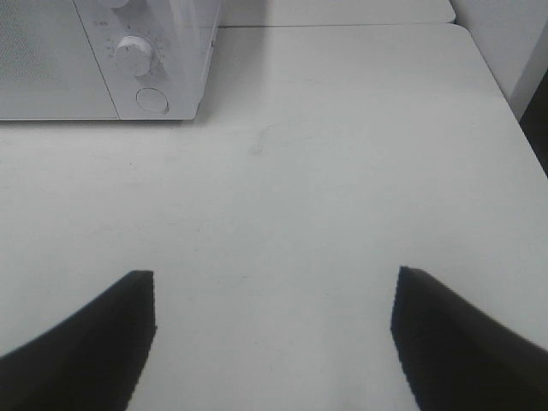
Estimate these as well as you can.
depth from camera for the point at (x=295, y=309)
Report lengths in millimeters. 379 mm
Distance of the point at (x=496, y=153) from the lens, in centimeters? 50.2 cm
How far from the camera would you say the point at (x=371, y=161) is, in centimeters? 49.6 cm
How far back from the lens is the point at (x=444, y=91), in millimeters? 579 mm
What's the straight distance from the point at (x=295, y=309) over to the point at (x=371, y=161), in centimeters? 20.4 cm
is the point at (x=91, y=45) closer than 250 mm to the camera No
